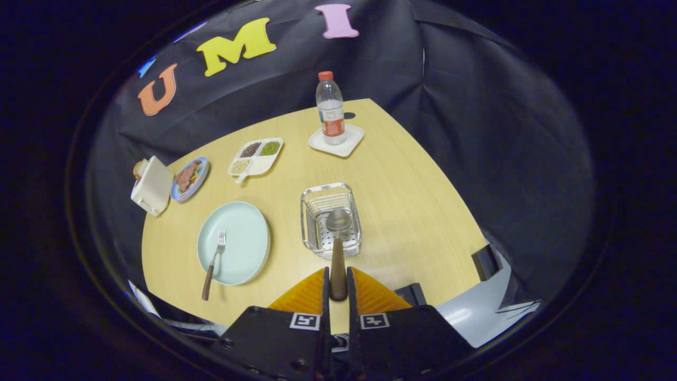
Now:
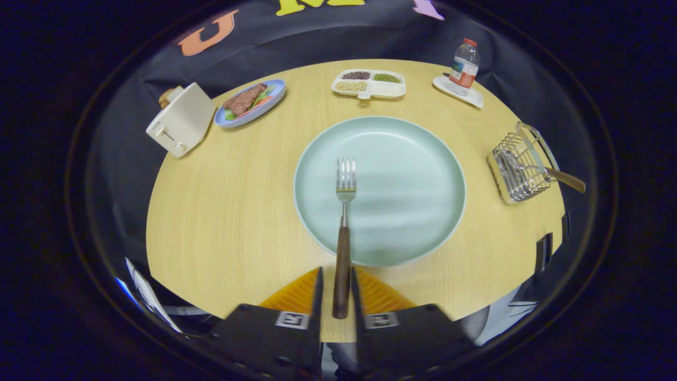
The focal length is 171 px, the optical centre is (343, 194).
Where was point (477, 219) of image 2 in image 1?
[291, 272]
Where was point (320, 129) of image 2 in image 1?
[217, 208]
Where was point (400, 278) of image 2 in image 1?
[241, 298]
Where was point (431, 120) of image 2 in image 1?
[282, 191]
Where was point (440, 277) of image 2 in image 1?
[262, 303]
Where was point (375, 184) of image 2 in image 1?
[231, 247]
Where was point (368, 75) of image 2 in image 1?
[257, 148]
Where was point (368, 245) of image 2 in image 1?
[226, 278]
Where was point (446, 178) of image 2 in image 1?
[265, 243]
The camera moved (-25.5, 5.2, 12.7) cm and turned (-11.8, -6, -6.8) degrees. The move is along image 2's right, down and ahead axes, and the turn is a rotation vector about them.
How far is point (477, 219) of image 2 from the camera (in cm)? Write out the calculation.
Match in image 1: (291, 272)
Lens distortion: too large to triangulate
Estimated depth ~ 17.0 cm
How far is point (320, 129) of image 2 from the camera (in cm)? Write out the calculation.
Match in image 1: (217, 208)
Lens distortion: too large to triangulate
Estimated depth ~ 26.2 cm
